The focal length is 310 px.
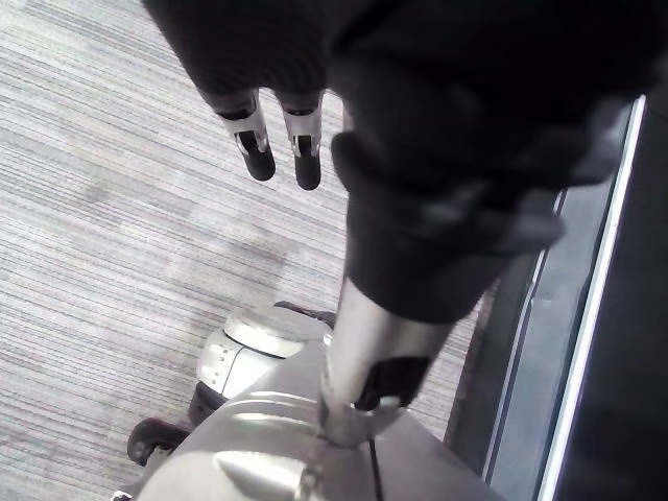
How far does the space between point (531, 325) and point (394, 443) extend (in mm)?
429

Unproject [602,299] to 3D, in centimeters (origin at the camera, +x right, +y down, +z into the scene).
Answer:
(37.9, 5.8, 45.9)

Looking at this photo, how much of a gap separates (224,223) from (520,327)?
19.28 inches

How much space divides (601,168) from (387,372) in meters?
0.06

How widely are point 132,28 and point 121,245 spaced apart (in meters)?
0.37

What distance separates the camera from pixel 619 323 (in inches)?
17.93

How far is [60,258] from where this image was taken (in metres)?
0.49

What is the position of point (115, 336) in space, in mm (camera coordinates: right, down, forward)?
(-356, 120, 492)

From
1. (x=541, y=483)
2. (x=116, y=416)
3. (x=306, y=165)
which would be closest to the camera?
(x=306, y=165)

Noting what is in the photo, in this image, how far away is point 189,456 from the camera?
0.305 ft

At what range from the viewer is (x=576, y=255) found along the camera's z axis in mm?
473

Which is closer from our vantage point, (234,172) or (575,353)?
(575,353)

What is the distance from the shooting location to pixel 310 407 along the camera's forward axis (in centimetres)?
11.6

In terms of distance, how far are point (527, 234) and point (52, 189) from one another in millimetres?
671

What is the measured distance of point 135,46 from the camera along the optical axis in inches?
21.05

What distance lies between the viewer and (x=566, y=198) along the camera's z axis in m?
0.48

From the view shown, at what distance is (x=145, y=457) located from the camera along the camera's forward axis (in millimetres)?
457

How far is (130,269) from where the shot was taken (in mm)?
504

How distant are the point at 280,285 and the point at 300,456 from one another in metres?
0.45

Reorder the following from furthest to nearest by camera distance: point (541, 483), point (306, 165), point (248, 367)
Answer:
point (541, 483), point (248, 367), point (306, 165)

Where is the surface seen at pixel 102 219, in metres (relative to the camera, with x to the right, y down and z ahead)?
(-0.385, -0.064, 0.505)

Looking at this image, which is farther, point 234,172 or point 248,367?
point 234,172

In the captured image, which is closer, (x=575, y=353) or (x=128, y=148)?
(x=575, y=353)
